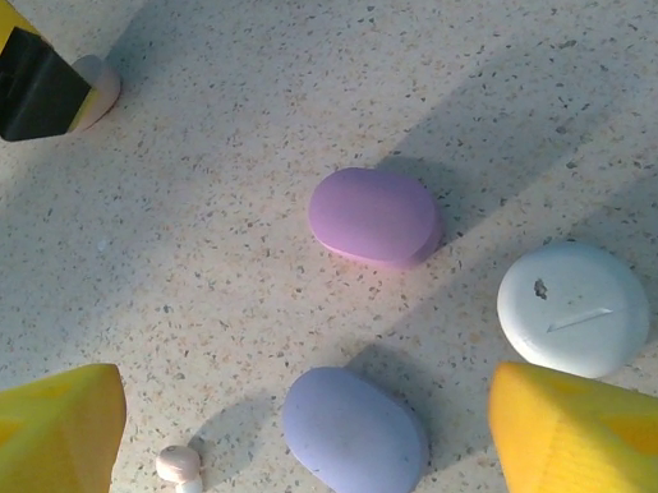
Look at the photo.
Query: Along the image's horizontal axis, which side of the jaws does the purple case at (360, 441) fall on?
Result: right
Query: hey, is the pink pebble-shaped case at (377, 217) to the right of the gripper right now?
Result: yes
Query: To move toward the purple case at (360, 441), should the gripper go up or down in the image?
Result: down
